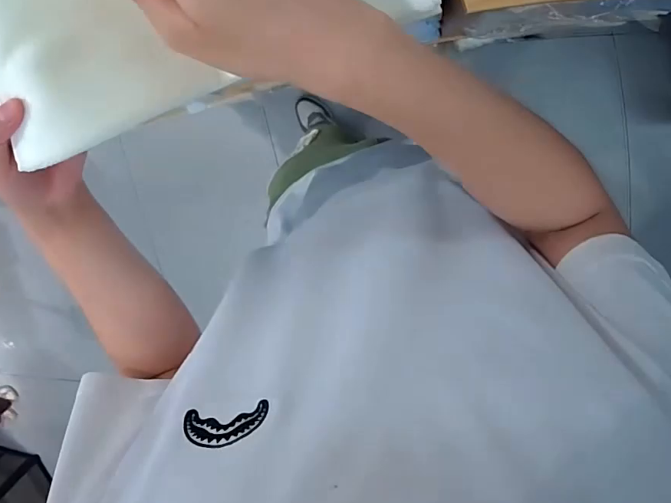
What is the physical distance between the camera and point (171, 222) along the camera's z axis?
5.733ft

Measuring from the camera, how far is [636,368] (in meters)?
0.22

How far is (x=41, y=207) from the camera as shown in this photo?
0.985ft

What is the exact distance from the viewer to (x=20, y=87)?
0.22 metres

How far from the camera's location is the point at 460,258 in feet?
1.09

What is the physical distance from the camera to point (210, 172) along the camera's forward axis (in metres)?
1.65

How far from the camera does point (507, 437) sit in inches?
8.35

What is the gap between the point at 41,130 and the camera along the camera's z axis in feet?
0.75

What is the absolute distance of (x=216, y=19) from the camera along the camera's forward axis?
0.651 feet
